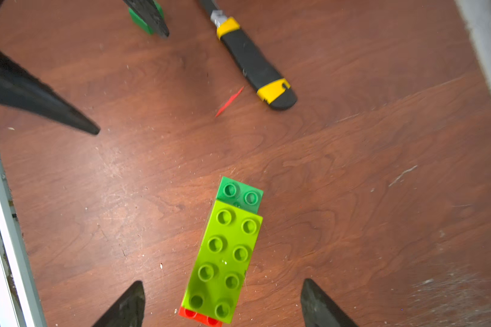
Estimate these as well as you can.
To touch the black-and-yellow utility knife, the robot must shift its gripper 3.9 centimeters to the right, 9.1 centimeters up and 24.1 centimeters forward.
